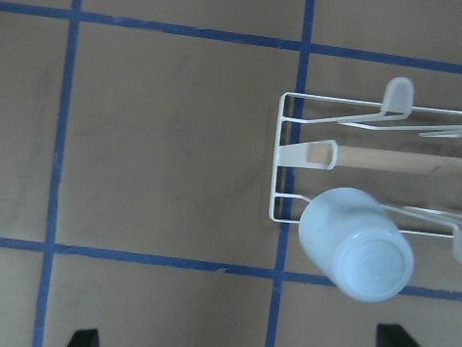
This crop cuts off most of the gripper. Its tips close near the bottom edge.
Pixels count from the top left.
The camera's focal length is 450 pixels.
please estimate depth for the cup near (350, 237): 32.2 centimeters.
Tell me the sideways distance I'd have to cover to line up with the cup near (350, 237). 9.3 centimeters right.
